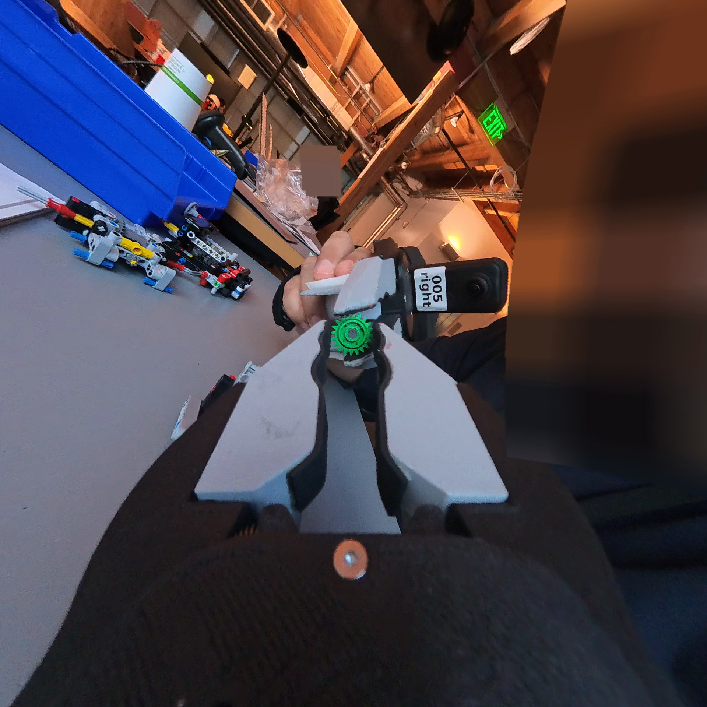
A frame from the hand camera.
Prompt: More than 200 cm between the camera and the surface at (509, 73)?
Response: yes

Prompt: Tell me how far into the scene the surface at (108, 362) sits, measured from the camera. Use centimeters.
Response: 17.4 cm

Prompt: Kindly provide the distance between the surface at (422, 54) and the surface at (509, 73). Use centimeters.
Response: 96.8 cm

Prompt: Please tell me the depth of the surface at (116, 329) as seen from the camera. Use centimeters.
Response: 19.8 cm

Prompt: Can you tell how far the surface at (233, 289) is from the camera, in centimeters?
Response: 35.9 cm

